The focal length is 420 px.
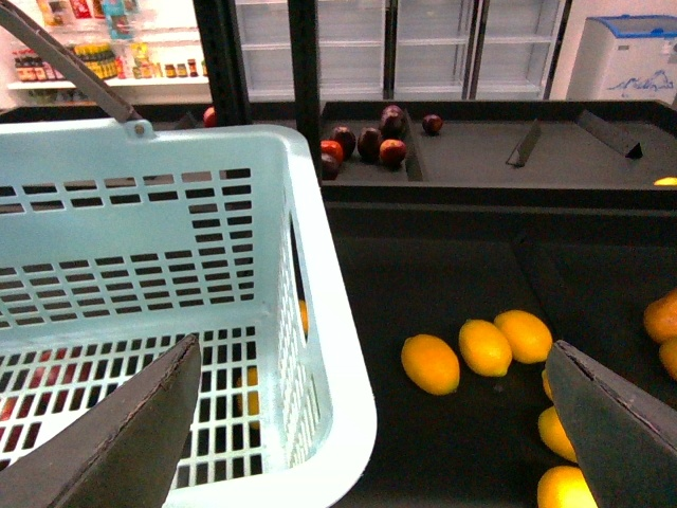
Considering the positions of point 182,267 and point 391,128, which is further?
point 391,128

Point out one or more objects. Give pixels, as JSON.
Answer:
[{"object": "black divider", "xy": [423, 195]}]

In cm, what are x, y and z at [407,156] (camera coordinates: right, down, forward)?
(19.9, -29.7, 121.7)

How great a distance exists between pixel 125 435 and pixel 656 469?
8.9 cm

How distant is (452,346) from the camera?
0.624m

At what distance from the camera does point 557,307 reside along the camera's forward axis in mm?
670

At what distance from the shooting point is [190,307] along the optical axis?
0.421 metres

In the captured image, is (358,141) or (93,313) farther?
(358,141)

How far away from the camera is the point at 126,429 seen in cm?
7.0

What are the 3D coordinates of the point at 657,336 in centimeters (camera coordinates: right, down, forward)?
(46.2, 11.2, 60.4)

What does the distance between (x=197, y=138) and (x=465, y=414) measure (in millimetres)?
447

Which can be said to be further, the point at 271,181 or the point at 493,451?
the point at 493,451

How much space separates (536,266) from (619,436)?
75.6 centimetres

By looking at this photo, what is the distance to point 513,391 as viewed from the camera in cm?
55.9

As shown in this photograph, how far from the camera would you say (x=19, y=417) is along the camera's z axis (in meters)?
0.362

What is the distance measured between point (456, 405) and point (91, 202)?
47.0 centimetres

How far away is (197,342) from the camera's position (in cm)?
10.2

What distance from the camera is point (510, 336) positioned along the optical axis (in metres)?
0.589
